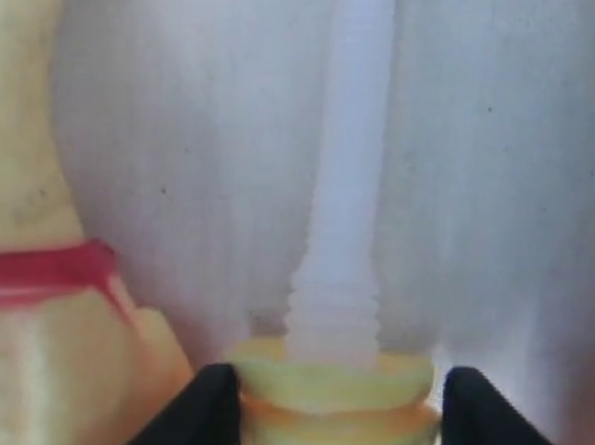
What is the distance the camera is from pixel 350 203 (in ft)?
0.419

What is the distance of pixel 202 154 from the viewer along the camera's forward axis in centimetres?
13.6

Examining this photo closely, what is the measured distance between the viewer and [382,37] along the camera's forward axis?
4.95 inches

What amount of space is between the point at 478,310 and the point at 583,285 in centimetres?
1.9

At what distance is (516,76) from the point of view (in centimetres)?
12.3

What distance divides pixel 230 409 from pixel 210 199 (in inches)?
1.76

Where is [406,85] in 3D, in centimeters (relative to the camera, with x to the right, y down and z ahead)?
(2.0, -2.5, 12.7)

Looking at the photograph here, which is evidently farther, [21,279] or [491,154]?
[491,154]

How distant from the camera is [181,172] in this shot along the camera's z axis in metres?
0.137

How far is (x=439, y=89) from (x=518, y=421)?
0.061m

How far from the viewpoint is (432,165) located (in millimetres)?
127

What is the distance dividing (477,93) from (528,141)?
0.49 inches

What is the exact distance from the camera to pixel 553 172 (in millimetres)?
122

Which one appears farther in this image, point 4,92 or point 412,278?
point 412,278

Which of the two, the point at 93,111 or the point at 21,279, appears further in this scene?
the point at 93,111

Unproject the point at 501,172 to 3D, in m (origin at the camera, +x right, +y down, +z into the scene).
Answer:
(0.037, -0.009, 0.124)

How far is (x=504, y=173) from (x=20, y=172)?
0.263 ft

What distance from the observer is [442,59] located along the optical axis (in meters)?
0.126

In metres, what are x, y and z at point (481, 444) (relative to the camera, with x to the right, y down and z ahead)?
(0.025, 0.030, 0.093)

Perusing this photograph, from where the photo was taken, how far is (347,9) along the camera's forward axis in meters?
0.127
